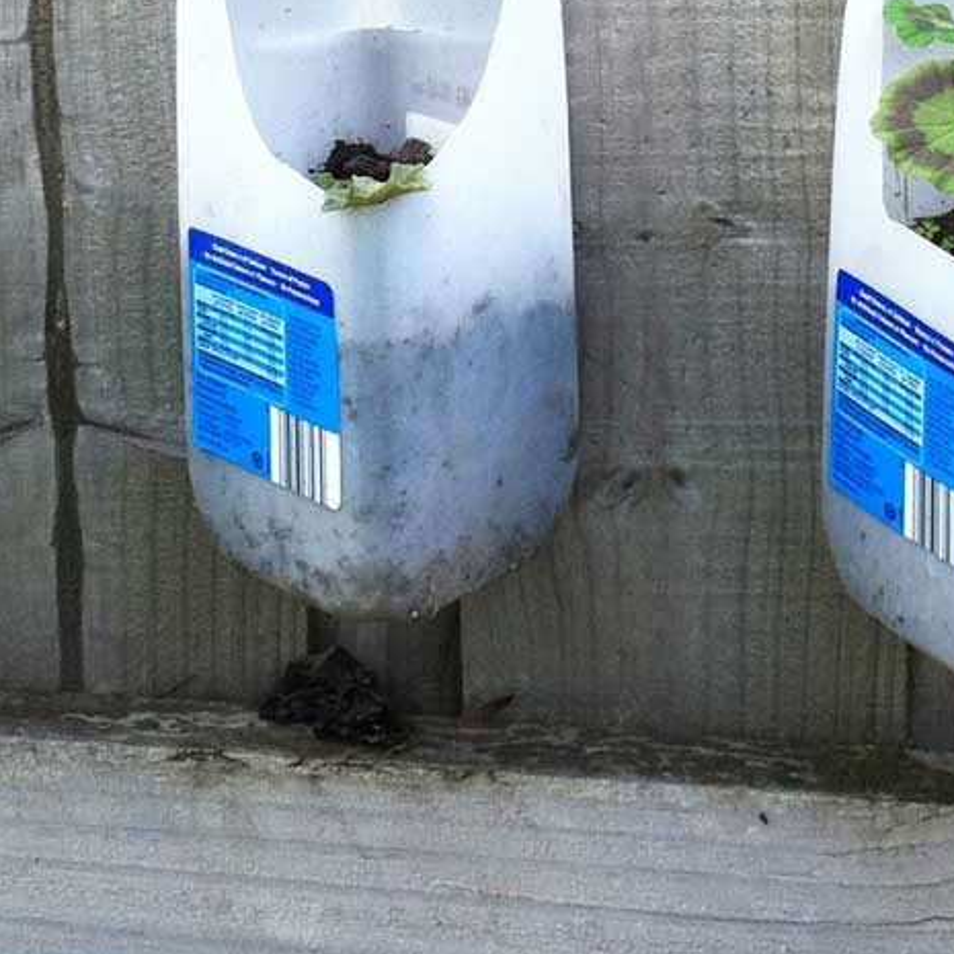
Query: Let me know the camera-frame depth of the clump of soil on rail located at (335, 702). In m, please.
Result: around 1.22 m
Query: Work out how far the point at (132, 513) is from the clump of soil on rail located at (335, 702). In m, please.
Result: around 0.09 m
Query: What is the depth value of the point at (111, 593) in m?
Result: around 1.24 m
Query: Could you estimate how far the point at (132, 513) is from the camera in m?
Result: around 1.24 m
